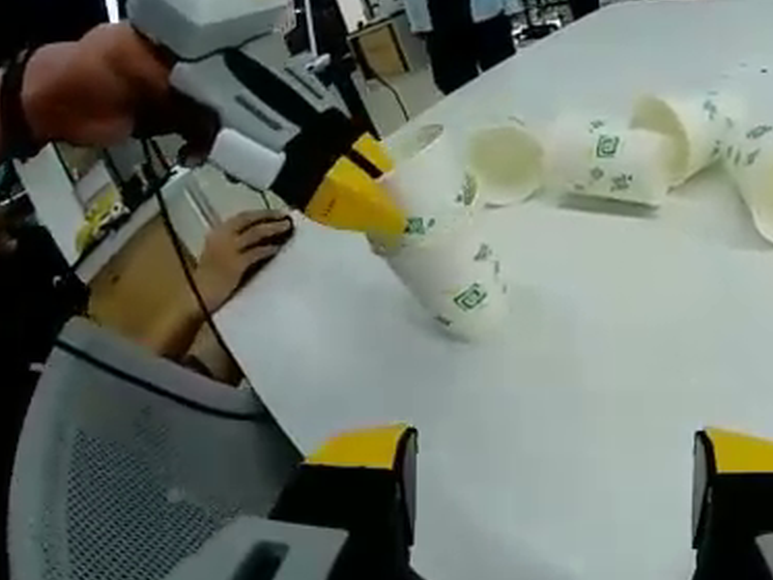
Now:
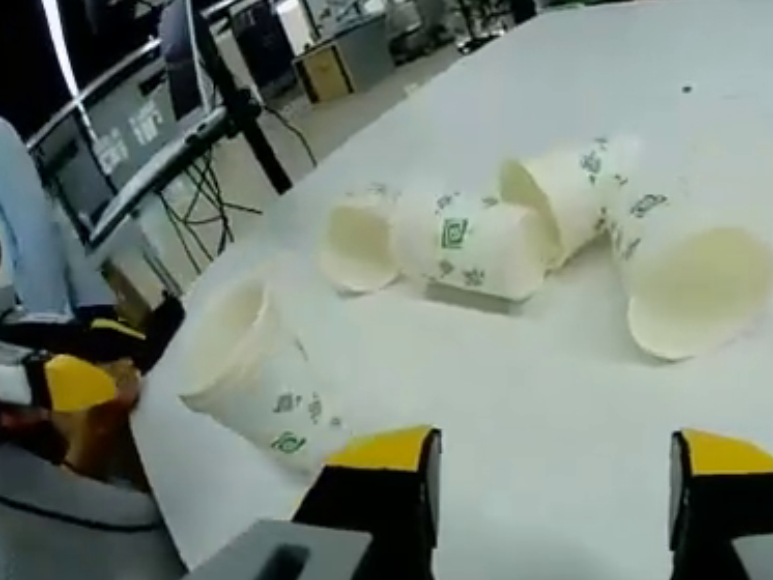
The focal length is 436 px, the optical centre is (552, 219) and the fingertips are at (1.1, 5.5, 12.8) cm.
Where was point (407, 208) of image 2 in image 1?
[560, 129]
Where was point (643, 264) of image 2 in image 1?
[764, 164]
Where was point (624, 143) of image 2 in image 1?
[730, 97]
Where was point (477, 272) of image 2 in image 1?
[626, 177]
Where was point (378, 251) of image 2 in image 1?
[524, 169]
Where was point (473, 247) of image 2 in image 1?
[623, 157]
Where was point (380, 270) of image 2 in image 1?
[521, 186]
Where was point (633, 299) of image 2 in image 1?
[754, 195]
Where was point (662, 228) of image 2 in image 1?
out of view
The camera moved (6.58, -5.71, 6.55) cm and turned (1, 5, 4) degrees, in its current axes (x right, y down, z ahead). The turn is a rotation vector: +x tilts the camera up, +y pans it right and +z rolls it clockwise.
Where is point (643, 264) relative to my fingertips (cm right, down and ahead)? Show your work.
Match in image 1: (764, 164)
Lens distortion: too large to triangulate
Estimated depth ~ 18.8 cm
Right of the camera = (x - centre x) * depth / focal length = (643 - 552) * 18.8 / 436 = 3.9 cm
Down from the camera = (y - centre y) * depth / focal length = (264 - 219) * 18.8 / 436 = 1.9 cm
From the fingertips = (right, down, depth) - fingertips = (3.9, 1.9, 18.8) - (1.1, 5.5, 12.8) = (2.8, -3.6, 6.0) cm
Between the fingers? no
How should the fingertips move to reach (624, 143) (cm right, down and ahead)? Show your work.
Match in image 1: (730, 97)
Lens distortion: too large to triangulate
Estimated depth ~ 27.9 cm
Right of the camera = (x - centre x) * depth / focal length = (624 - 552) * 27.9 / 436 = 4.6 cm
Down from the camera = (y - centre y) * depth / focal length = (143 - 219) * 27.9 / 436 = -4.9 cm
From the fingertips = (right, down, depth) - fingertips = (4.6, -4.9, 27.9) - (1.1, 5.5, 12.8) = (3.5, -10.4, 15.1) cm
Between the fingers? no
